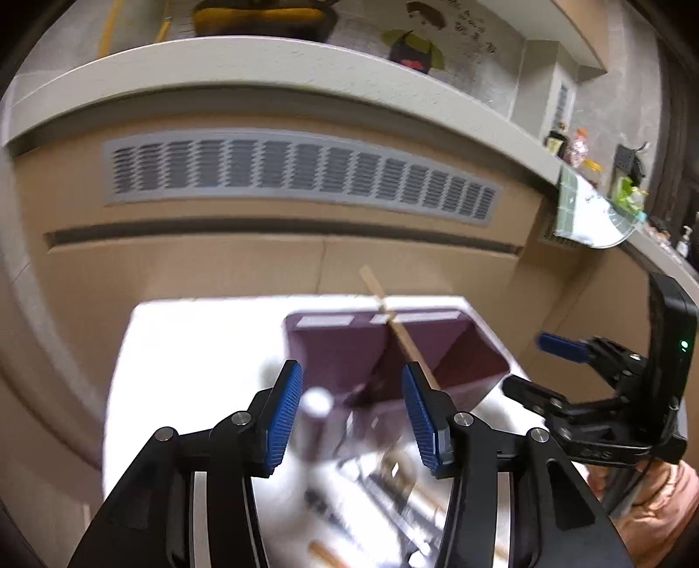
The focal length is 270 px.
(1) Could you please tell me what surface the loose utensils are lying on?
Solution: A white tabletop
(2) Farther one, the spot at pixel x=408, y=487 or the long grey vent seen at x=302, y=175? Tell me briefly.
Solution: Farther: the long grey vent seen at x=302, y=175
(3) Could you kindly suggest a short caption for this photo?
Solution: Robot gripper facing a purple utensil holder
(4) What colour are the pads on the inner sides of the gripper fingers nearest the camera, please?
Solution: The pads are blue.
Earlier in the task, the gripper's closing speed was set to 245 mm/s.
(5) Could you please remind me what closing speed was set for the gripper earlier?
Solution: 245 mm/s
